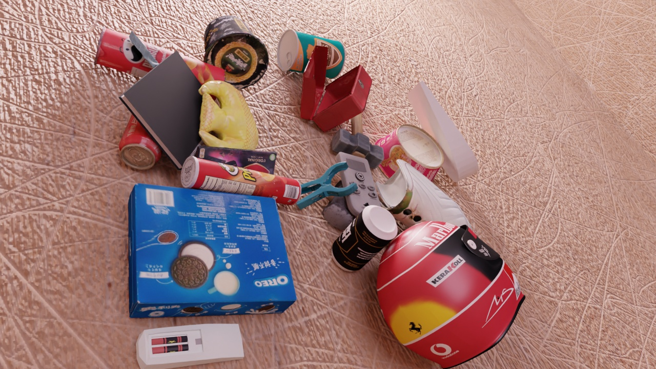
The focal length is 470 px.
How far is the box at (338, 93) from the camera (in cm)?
109.9
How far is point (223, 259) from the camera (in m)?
0.696
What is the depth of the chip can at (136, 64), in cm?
91.5
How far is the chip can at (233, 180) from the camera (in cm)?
81.9
